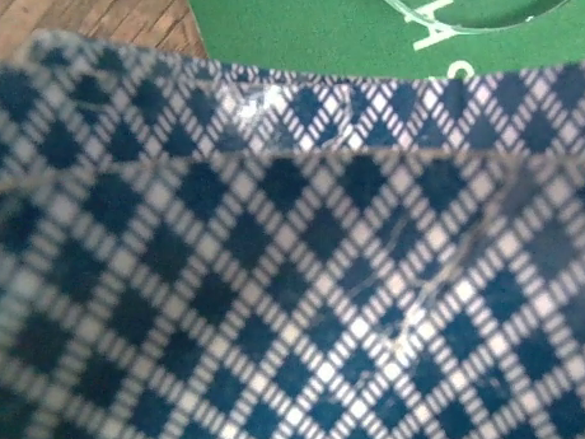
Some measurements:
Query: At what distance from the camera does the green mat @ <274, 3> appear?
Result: approximately 111mm
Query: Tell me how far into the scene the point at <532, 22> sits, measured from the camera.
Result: approximately 105mm
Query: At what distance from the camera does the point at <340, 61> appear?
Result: approximately 113mm
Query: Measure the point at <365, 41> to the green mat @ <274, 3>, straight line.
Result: approximately 22mm
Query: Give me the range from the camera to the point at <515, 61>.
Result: approximately 108mm
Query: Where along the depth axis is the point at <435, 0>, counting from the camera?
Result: approximately 104mm
